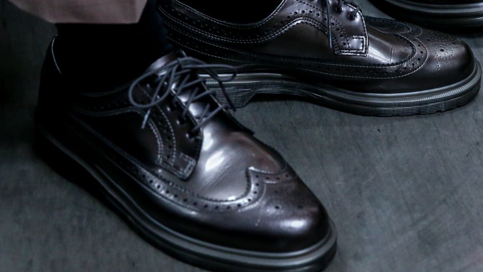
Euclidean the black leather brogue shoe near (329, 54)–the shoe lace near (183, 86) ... 172 millimeters
